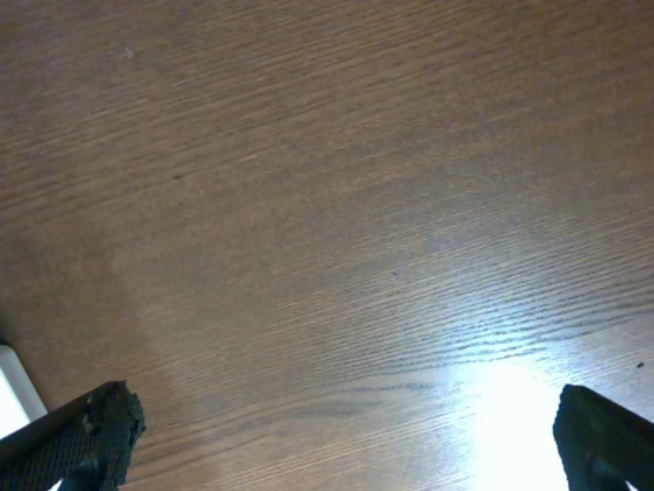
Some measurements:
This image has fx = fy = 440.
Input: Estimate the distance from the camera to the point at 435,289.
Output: 266mm
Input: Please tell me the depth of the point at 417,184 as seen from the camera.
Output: 251mm
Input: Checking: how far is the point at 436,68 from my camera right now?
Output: 238mm
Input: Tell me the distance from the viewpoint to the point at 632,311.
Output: 274mm
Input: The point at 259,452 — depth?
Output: 285mm
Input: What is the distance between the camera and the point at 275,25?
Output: 230mm
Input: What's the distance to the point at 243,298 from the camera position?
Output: 262mm
